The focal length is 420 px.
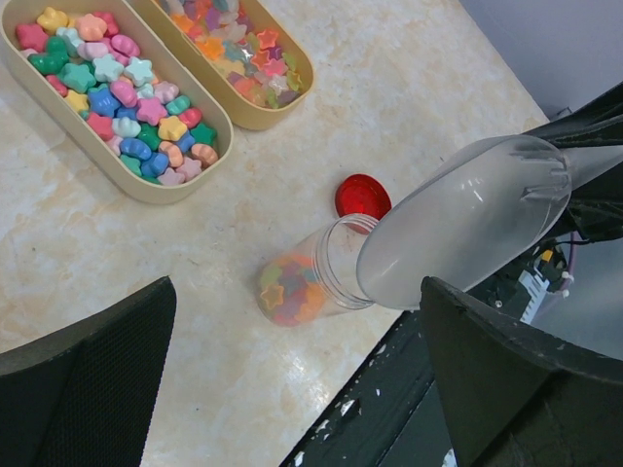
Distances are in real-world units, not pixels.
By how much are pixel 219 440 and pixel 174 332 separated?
88 millimetres

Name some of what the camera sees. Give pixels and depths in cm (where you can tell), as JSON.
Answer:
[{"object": "candies", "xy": [122, 92], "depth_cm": 32.4}, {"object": "clear jar", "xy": [306, 287]}]

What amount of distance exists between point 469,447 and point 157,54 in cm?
36.9

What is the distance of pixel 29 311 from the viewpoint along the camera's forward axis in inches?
11.03

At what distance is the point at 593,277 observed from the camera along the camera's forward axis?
0.614m

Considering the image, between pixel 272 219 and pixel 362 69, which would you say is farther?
pixel 362 69

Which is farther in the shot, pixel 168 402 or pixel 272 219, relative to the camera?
pixel 272 219

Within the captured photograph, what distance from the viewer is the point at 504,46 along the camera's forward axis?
74.2 cm

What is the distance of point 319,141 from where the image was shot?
1.485 feet

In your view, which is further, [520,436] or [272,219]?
[272,219]

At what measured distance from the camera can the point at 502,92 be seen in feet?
2.173

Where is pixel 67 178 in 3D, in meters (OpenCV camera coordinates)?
(-0.189, -0.043, 0.318)

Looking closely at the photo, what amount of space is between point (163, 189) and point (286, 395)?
195mm

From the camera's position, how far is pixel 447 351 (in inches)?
4.86

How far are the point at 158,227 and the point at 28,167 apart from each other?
103 mm

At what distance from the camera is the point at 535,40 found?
27.95 inches

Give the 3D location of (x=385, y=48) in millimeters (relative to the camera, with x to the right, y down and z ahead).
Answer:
(98, -246, 559)

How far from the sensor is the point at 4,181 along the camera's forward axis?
0.297m
